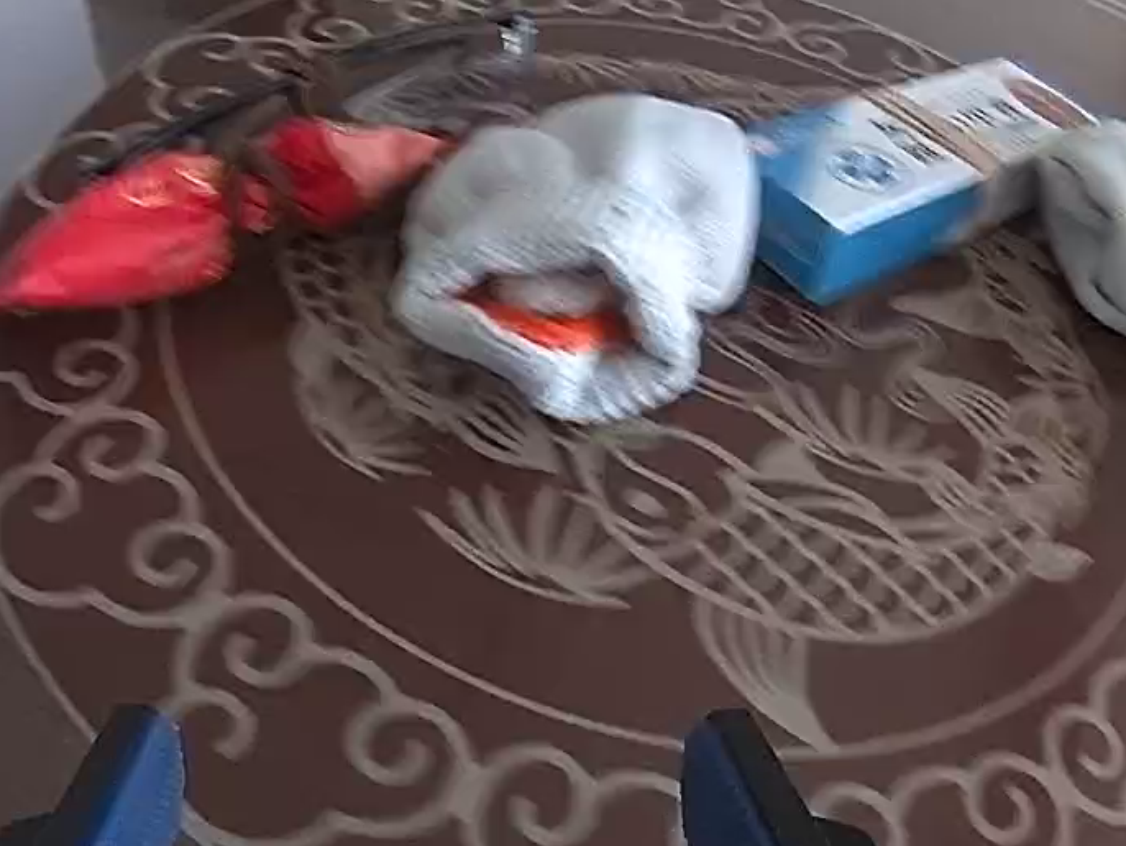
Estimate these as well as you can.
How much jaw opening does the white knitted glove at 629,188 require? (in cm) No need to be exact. Around 7 cm across.
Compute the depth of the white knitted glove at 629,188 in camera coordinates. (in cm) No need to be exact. About 19 cm from the camera.
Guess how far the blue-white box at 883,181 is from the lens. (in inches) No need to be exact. Maybe 8 in.
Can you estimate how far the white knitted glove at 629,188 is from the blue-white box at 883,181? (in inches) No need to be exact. It comes to 3 in.
